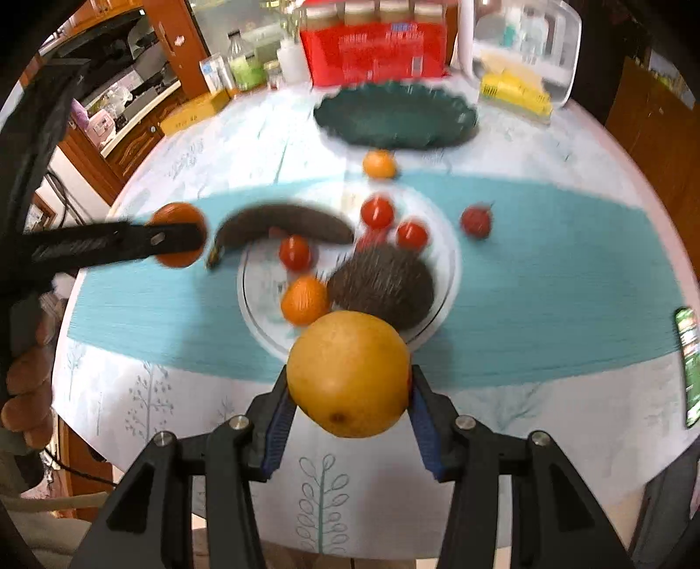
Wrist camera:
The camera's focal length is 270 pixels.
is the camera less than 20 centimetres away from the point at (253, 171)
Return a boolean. false
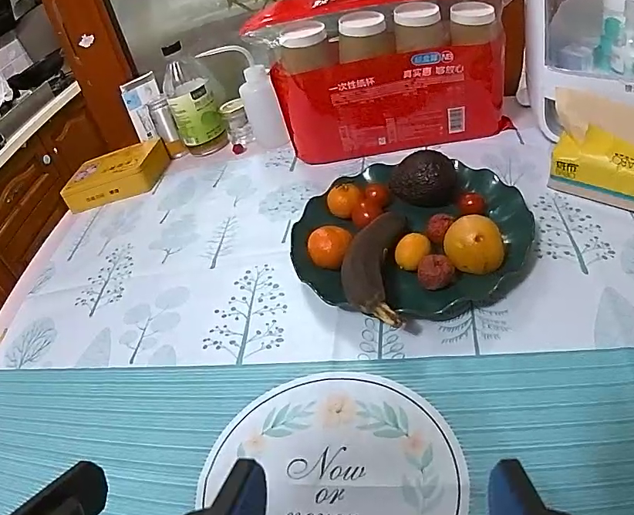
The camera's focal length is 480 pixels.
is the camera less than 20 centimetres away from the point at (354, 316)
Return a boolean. false
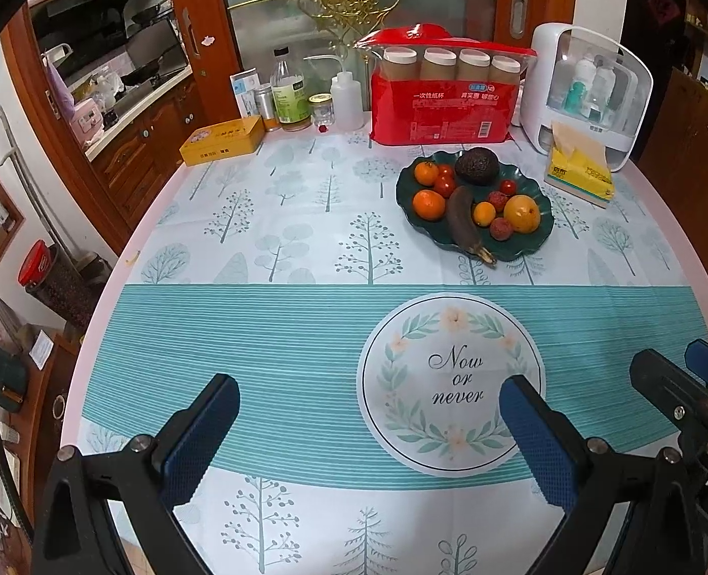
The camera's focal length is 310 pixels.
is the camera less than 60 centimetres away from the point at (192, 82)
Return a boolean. false
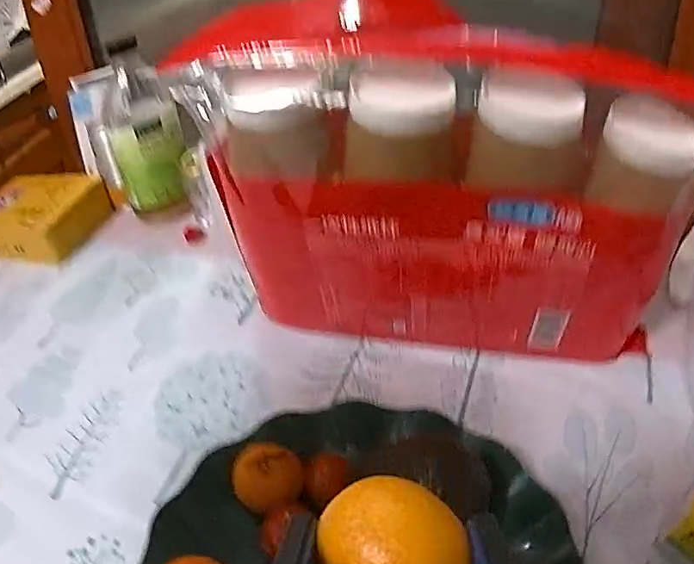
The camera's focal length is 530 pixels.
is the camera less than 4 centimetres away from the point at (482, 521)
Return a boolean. false
